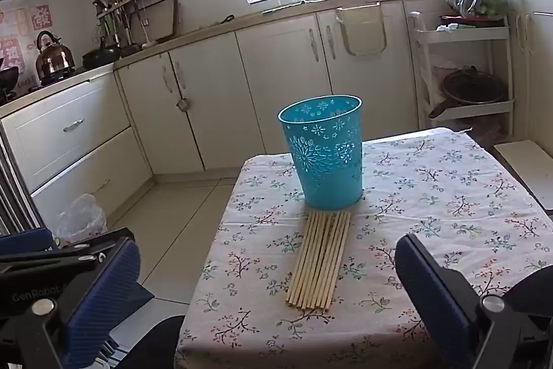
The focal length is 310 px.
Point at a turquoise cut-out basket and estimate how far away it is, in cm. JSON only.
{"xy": [322, 127], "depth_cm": 42.8}
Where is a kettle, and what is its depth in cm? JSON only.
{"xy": [54, 63], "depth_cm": 136.8}
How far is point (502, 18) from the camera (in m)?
0.77
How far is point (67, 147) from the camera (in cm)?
122.2
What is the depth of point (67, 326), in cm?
6.1
